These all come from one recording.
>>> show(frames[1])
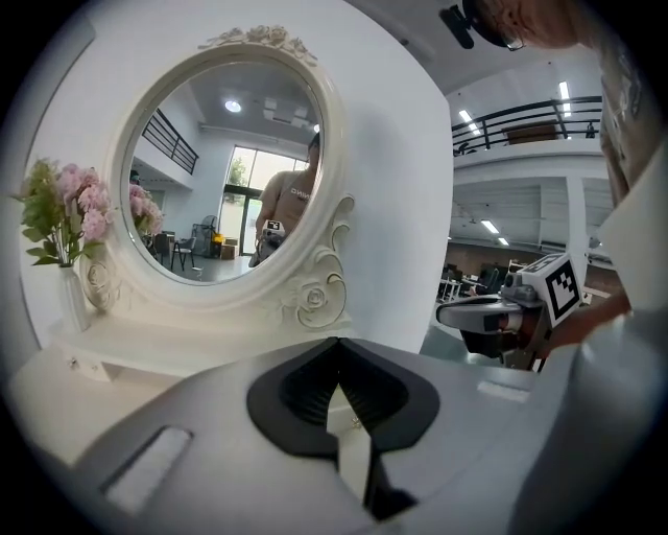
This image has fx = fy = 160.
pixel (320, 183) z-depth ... 0.297 metres
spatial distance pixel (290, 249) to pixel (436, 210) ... 0.597 metres
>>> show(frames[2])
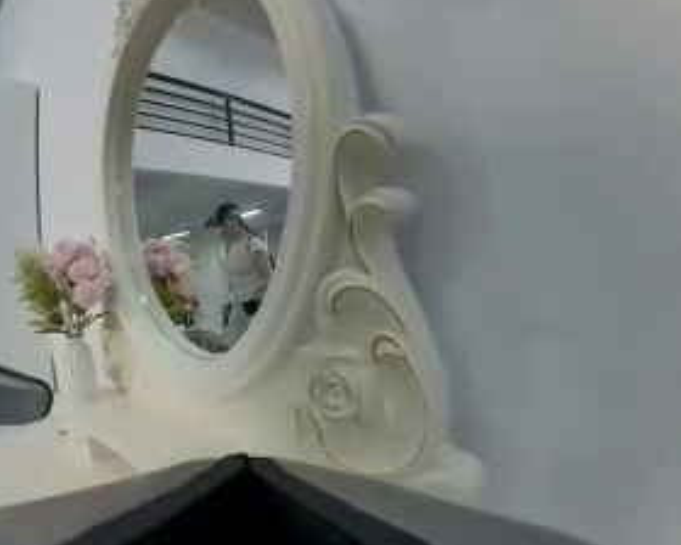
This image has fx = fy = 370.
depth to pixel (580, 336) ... 0.269 metres
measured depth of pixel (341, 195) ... 0.316 metres
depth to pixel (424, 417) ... 0.288 metres
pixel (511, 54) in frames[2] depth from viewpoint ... 0.276 metres
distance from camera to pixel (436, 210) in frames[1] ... 0.566 metres
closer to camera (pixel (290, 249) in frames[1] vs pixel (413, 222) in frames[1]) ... pixel (290, 249) in frames[1]
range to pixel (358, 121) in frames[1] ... 0.338 metres
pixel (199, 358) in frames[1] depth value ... 0.198 metres
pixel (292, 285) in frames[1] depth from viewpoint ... 0.318 metres
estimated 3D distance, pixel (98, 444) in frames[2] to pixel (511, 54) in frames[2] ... 0.754 metres
